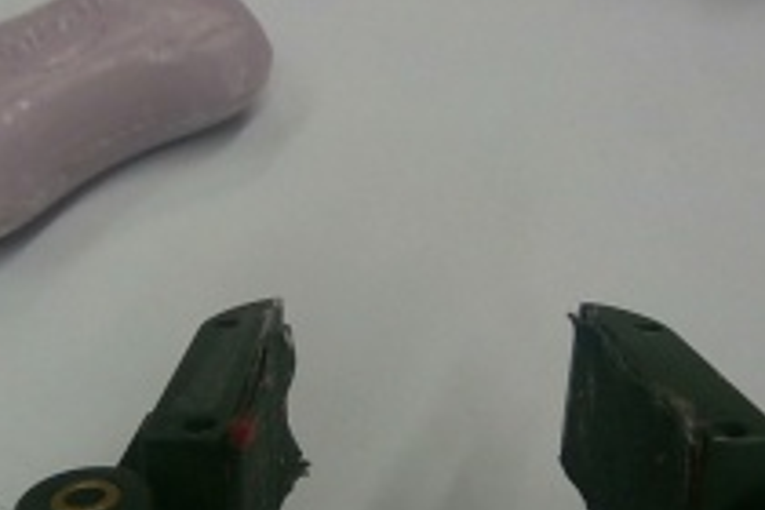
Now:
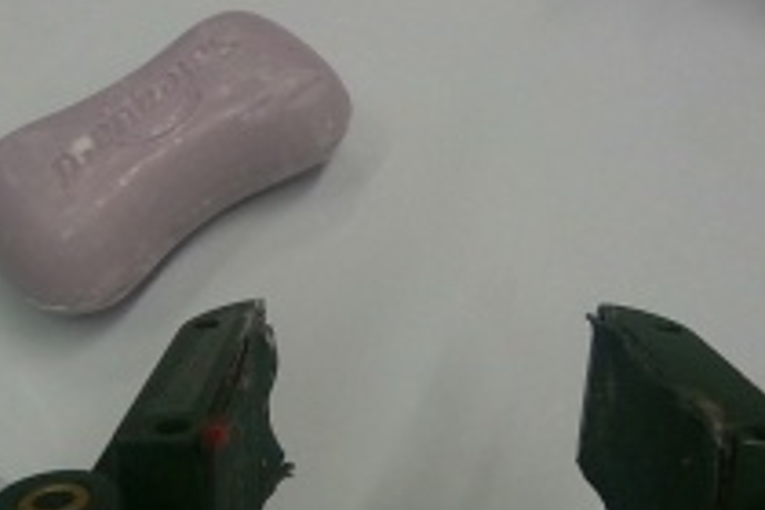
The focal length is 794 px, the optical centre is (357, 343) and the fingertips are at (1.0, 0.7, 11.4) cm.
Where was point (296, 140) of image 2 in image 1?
[206, 84]
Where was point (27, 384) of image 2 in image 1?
out of view
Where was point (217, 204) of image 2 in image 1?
[121, 147]
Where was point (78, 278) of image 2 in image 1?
out of view
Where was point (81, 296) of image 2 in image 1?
out of view
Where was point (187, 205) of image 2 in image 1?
[83, 142]
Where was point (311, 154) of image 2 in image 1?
[223, 102]
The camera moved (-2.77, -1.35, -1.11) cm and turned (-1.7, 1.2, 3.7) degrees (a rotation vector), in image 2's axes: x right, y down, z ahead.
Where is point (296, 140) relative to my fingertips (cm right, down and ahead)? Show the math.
In image 1: (206, 84)
Lens distortion: small
Corrected for the turn = (206, 84) rotated by (1.7, -1.2, -3.7) degrees = (170, 67)
Parallax in x = 170 - 296 = -126 px
Pixels from centre = 170 - 357 = -187 px
Depth = (focal length * move right - pixels from centre * move ahead) / parallax = (794 * (-2.77) - (-187) * (-1.11)) / (-126) = (-2199.38 - 207.57) / (-126) = -2406.95 / (-126) = 19.1 cm
Right of the camera = (x - centre x) * depth / focal length = (296 - 357) * 19.1 / 794 = -1.5 cm
Down from the camera = (y - centre y) * depth / focal length = (140 - 343) * 19.1 / 794 = -4.9 cm
Offset = (right, down, depth) - fingertips = (-1.5, -4.9, 19.1) - (1.0, 0.7, 11.4) = (-2.5, -5.6, 7.7) cm
Between the fingers? no
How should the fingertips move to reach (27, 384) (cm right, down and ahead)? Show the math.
In image 1: out of view, so can't triangulate
Estimated depth ≈ 18.1 cm
Right of the camera = (x - centre x) * depth / focal length = (27 - 357) * 18.1 / 794 = -7.5 cm
Down from the camera = (y - centre y) * depth / focal length = (384 - 343) * 18.1 / 794 = 0.9 cm
Offset = (right, down, depth) - fingertips = (-7.5, 0.9, 18.1) - (1.0, 0.7, 11.4) = (-8.5, 0.2, 6.7) cm
Between the fingers? no
